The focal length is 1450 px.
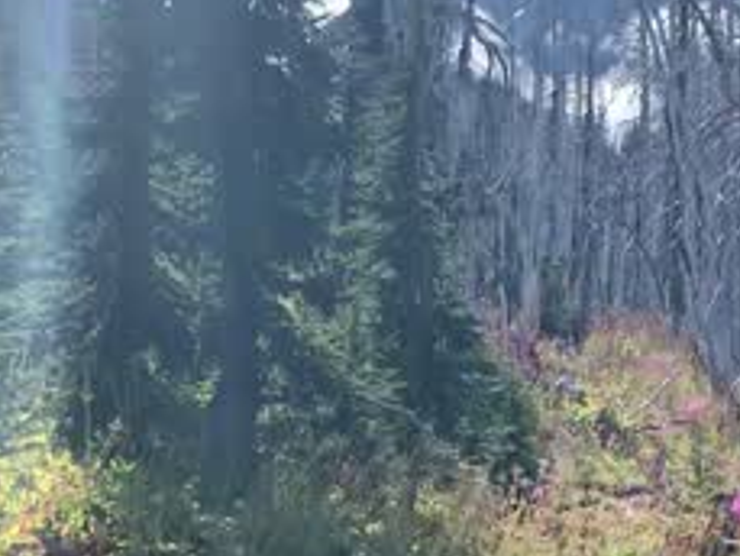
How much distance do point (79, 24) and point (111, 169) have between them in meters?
1.86

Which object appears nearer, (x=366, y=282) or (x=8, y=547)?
(x=8, y=547)

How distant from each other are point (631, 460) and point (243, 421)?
7198 millimetres

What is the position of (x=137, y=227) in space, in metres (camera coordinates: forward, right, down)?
(13.45, -2.14, -0.46)

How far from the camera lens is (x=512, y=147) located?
4105 cm

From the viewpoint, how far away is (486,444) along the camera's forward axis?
1521 cm

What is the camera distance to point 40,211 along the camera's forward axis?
1375 centimetres

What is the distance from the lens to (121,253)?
13.4 metres

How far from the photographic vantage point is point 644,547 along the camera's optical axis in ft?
23.7

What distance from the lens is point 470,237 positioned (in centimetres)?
3712

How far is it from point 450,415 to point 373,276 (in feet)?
6.77

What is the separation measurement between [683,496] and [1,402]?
746 cm

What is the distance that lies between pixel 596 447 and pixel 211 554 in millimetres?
13814

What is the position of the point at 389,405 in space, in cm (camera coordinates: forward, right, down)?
(1439, 20, 127)

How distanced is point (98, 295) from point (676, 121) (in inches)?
413

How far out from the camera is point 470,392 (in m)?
16.9

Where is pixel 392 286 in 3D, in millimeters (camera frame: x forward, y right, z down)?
(17652, 279, 103)

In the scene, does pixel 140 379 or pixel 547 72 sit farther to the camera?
pixel 547 72

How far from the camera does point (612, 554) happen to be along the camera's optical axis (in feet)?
22.5

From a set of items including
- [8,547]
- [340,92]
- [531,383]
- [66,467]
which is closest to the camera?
[8,547]

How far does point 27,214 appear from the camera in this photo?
44.6ft

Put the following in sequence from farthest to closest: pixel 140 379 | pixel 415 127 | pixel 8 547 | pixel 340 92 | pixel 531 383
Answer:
pixel 531 383 > pixel 415 127 > pixel 340 92 > pixel 140 379 > pixel 8 547
